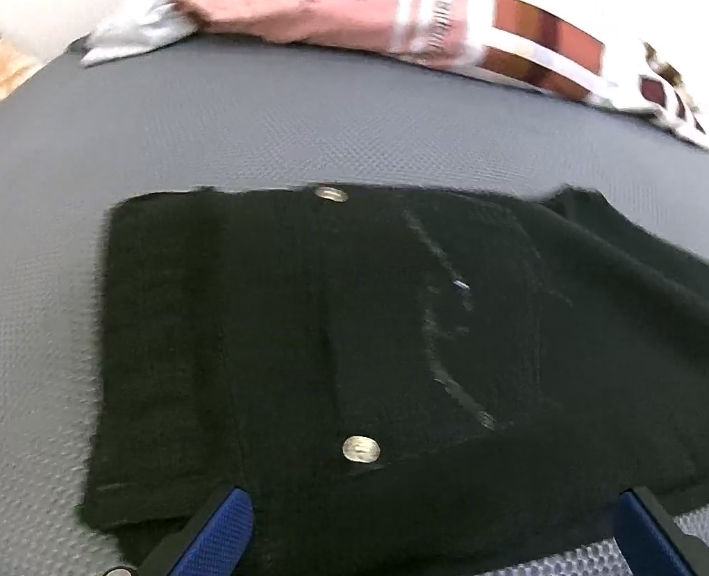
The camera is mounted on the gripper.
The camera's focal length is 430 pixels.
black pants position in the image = (x=444, y=370)
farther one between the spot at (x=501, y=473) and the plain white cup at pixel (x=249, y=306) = Plain white cup not found.
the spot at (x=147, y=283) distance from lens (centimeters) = 15.8
